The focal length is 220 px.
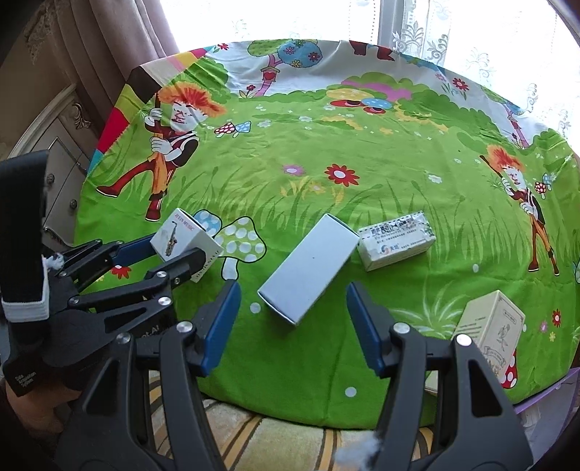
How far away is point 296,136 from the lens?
290 millimetres

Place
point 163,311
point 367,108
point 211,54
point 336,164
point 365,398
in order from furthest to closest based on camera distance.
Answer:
1. point 211,54
2. point 367,108
3. point 336,164
4. point 365,398
5. point 163,311

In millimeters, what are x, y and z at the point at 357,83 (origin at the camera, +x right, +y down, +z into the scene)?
(138, -308, 366)

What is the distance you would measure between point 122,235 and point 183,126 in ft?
0.655

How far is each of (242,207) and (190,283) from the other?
98 mm

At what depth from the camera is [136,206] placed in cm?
24.8

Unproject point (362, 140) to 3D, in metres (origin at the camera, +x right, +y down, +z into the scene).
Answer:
(0.100, -0.130, 0.278)

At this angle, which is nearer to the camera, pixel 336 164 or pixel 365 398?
pixel 365 398

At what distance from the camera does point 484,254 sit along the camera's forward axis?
184 millimetres

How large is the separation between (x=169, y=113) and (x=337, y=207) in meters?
0.308

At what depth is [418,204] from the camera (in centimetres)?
22.3

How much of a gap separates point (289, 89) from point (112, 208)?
0.369 metres

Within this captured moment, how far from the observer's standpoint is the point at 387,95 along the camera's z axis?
34.1cm

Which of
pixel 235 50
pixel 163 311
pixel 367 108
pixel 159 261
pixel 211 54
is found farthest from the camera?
pixel 235 50

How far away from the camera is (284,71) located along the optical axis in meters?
0.383

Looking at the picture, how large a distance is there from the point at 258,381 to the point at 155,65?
47.7 centimetres

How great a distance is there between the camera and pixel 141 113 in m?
0.255

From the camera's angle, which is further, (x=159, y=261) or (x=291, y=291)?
(x=159, y=261)

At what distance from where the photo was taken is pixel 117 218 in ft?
0.744

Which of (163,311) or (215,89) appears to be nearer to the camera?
(163,311)

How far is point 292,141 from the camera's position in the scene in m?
0.286

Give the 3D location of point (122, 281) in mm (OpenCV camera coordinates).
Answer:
(-196, 56, 204)

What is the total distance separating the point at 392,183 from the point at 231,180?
19.2cm
